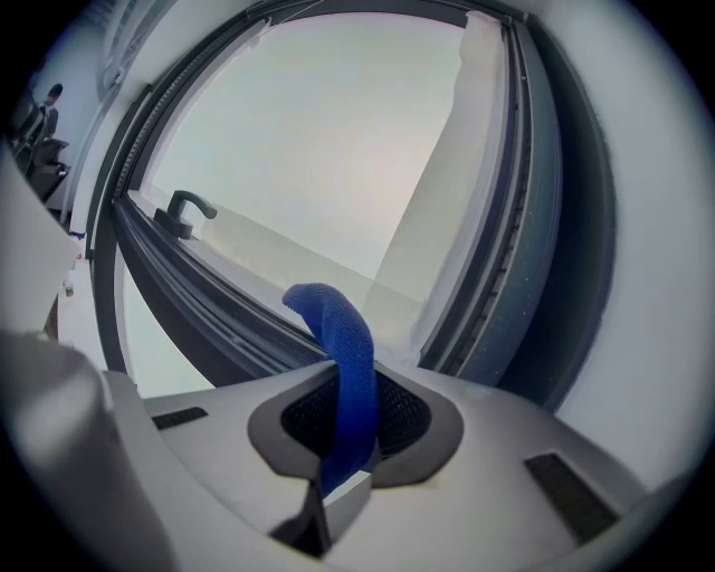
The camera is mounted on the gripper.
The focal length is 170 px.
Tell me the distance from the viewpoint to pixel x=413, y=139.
14.8 cm
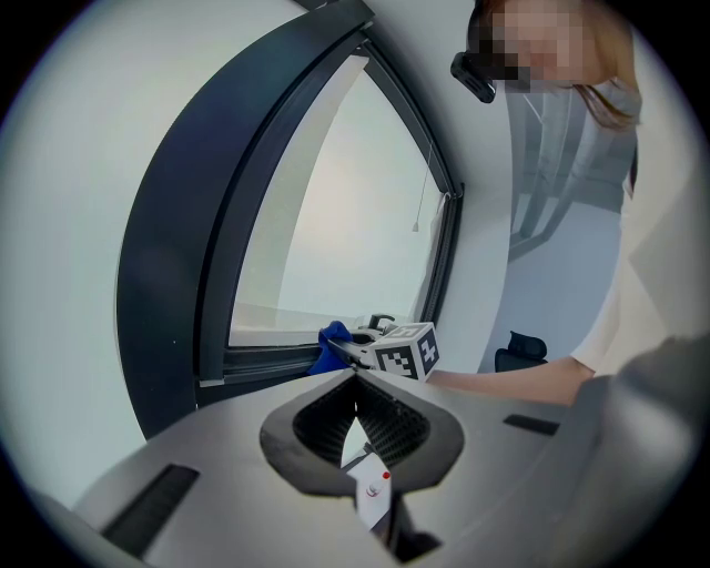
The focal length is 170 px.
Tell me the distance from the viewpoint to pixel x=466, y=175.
71.3 cm
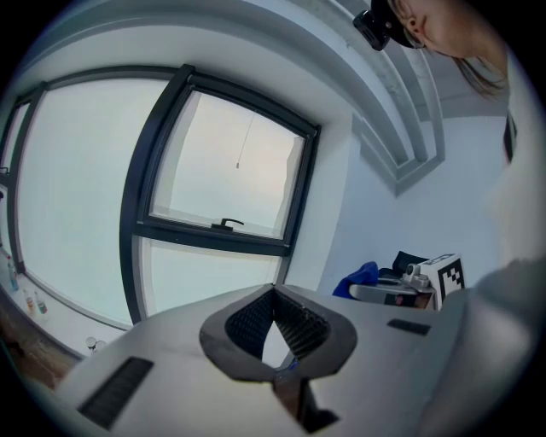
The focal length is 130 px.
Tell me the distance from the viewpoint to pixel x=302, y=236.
76.8 cm
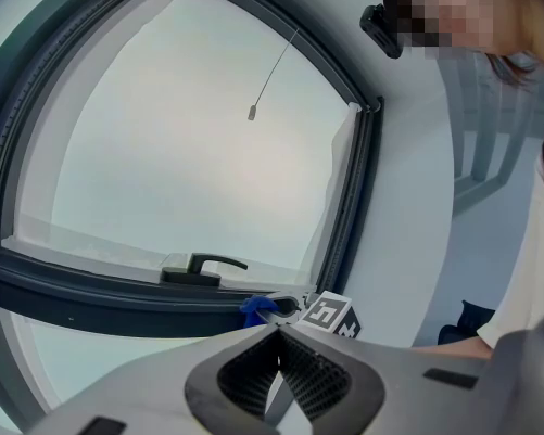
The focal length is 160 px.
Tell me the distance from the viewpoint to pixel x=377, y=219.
47.9 cm
